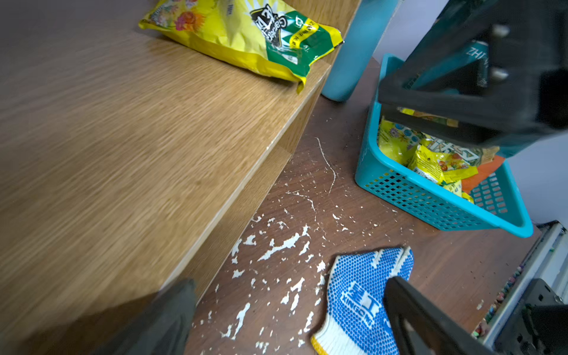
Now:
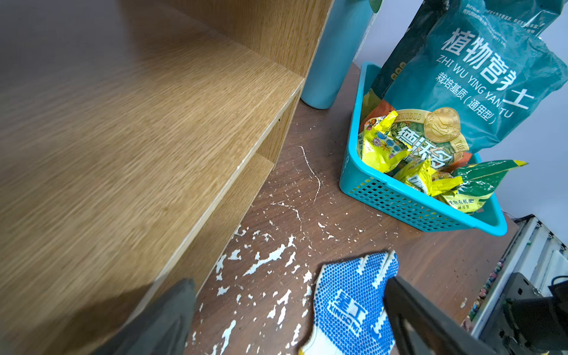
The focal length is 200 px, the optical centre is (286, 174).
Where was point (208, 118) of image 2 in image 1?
[237, 98]
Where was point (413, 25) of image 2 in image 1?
[443, 16]
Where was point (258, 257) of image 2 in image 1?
[273, 244]
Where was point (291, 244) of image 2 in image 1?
[305, 233]
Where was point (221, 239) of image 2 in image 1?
[238, 225]
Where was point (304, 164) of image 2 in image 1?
[319, 155]
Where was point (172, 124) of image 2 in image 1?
[203, 102]
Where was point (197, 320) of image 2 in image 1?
[212, 300]
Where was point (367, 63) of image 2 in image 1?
[388, 55]
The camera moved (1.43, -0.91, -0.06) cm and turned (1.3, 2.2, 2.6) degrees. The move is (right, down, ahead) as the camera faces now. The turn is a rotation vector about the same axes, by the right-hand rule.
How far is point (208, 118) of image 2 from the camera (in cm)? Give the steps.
Same point in image 1: (237, 98)
Lens distortion: small
Without the rotation = (237, 98) rotated by (-1.3, -2.2, -2.6) degrees = (226, 105)
Shift in x = 226 - 208 = 18 px
Pixels from centre = 226 - 286 = -60 px
Depth = (focal length * move right - pixels from centre * move ahead) / shift = (200 * 1.43 - (-60) * (-0.06)) / 18 = (286 - 3.6) / 18 = 282.4 / 18 = 15.7 cm
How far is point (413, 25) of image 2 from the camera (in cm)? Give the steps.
Same point in image 1: (443, 16)
Lens distortion: small, but non-square pixels can throw off triangulation
Depth by eye ≈ 36.5 cm
